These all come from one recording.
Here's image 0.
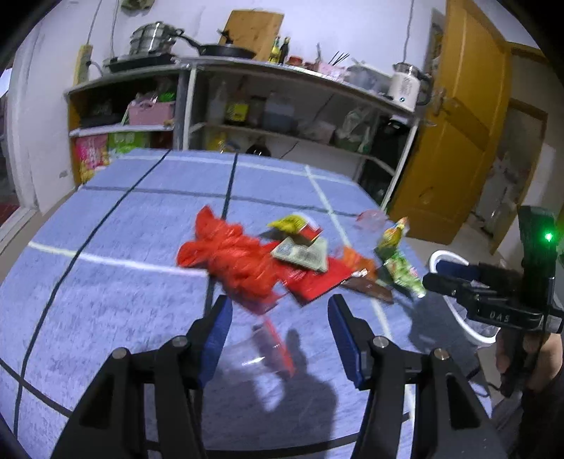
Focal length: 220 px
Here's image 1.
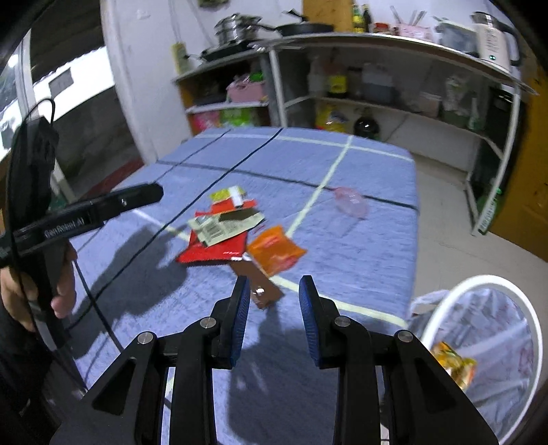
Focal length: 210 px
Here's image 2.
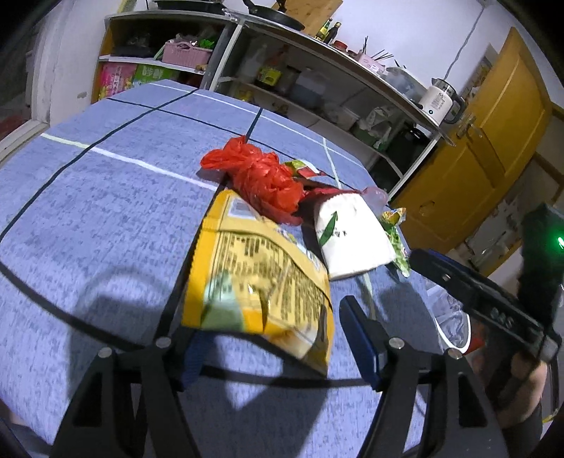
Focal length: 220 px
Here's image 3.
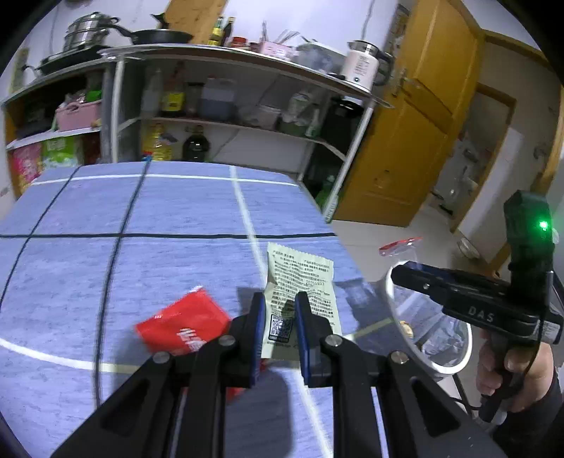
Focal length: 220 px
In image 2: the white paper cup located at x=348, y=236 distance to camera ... 19 centimeters
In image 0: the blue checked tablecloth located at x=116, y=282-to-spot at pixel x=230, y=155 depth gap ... 30 centimeters
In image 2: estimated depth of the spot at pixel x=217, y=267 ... 9 centimeters
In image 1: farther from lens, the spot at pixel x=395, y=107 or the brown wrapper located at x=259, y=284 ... the spot at pixel x=395, y=107
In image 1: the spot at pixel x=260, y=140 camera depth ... 44 centimeters
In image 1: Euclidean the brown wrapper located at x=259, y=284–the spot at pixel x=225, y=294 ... 3 centimeters
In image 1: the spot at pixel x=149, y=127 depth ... 103 centimeters
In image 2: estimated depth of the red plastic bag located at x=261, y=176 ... 17 centimeters
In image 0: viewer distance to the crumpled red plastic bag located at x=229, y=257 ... 16 centimeters
